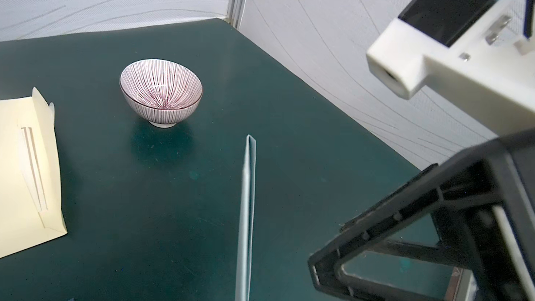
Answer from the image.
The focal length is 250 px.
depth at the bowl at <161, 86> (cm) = 39
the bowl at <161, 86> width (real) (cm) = 11
